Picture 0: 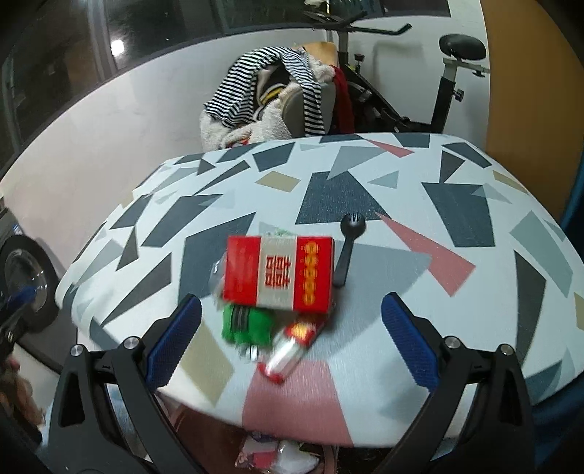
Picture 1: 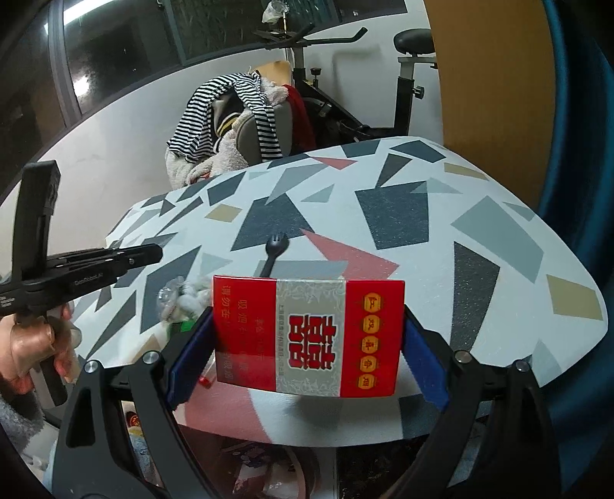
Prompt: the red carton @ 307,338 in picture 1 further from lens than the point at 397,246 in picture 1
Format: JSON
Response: {"estimate": false}

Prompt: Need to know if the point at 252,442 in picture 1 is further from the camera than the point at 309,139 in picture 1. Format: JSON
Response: {"estimate": false}

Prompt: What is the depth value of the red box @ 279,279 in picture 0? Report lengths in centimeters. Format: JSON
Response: {"estimate_cm": 17}

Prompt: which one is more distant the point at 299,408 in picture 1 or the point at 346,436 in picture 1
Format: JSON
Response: {"estimate": "point at 299,408 in picture 1"}

